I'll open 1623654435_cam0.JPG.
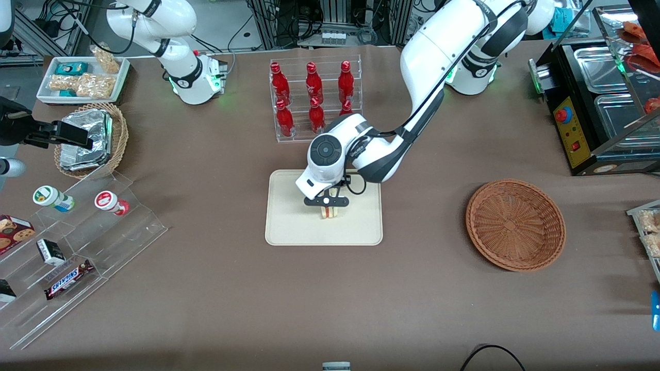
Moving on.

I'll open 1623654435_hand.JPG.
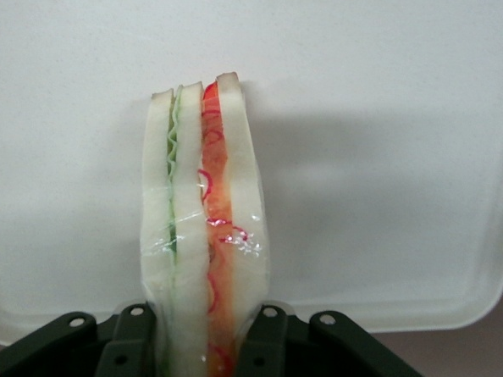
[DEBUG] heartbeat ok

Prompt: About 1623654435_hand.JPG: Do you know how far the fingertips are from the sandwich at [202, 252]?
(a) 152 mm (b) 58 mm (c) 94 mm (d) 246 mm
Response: b

